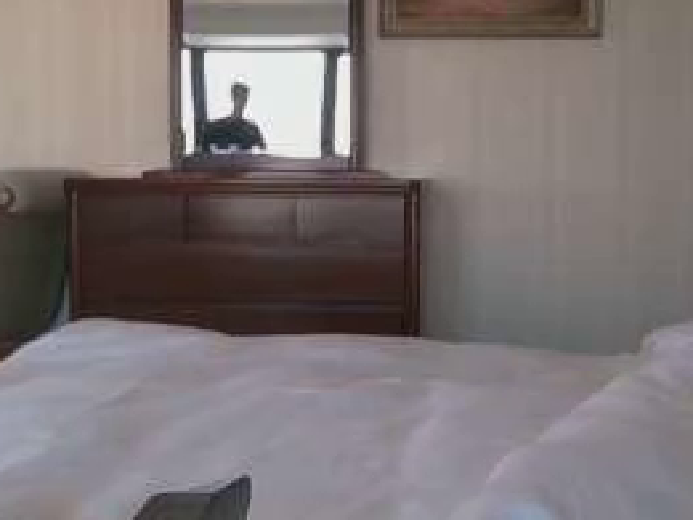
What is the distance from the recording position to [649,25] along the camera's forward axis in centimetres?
363.2

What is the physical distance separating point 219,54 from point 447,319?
126.2 cm

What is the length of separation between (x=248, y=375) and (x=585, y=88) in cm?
254.7

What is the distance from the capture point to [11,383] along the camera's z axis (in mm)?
1487

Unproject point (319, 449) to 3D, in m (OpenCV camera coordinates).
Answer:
(-0.027, 0.201, 1.110)

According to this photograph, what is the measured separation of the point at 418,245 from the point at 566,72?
902 mm

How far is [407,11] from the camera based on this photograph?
12.225ft

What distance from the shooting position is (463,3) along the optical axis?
12.141 feet

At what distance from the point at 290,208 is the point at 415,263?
1.430 ft

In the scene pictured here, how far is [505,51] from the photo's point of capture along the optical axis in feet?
12.154

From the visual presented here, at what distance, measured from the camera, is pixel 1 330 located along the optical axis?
3.493 metres

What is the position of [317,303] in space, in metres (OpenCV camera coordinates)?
(-0.090, 0.141, 3.373)

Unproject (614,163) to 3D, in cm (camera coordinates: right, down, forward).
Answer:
(96.0, -34.6, 368.8)

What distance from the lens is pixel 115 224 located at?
3436 millimetres

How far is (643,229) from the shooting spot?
3692 millimetres

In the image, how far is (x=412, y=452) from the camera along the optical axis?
1.084 metres

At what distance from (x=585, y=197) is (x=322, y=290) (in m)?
1.043

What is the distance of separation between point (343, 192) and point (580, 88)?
38.83 inches
